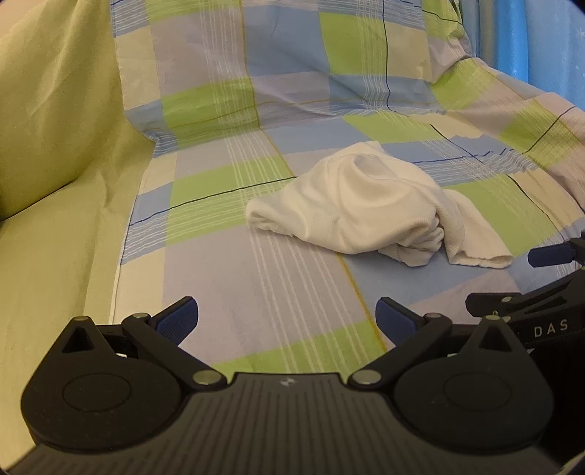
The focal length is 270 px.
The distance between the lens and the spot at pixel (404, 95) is 23.0 inches.
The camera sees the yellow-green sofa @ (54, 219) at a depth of 14.8 inches.
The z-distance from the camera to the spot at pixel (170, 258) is 10.4 inches.
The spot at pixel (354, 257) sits 9.6 inches from the camera.
